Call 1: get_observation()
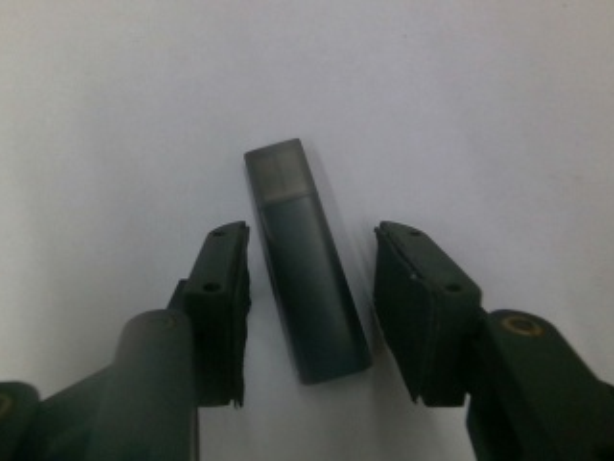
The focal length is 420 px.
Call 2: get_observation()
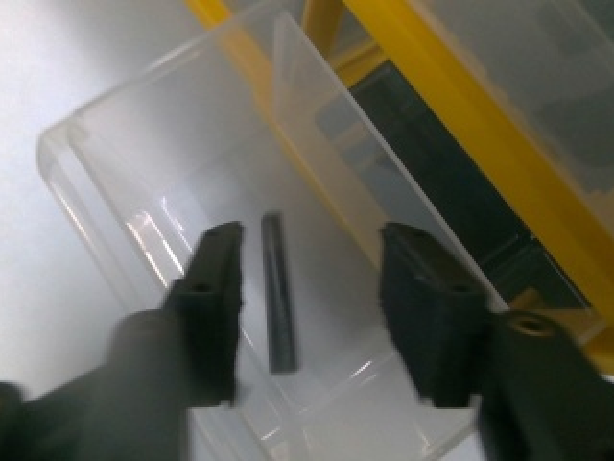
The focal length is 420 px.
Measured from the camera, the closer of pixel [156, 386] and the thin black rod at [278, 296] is pixel [156, 386].
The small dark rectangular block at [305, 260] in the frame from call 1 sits 105 mm from the camera.
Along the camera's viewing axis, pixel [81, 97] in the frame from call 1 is 117 mm out.
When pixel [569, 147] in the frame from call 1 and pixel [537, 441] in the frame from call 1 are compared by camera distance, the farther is pixel [569, 147] in the frame from call 1.
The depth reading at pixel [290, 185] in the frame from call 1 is 108 mm.
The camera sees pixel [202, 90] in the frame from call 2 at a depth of 212 mm.
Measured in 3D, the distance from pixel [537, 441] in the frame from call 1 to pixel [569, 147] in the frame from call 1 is 93 mm.
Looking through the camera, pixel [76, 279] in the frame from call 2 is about 189 mm away.
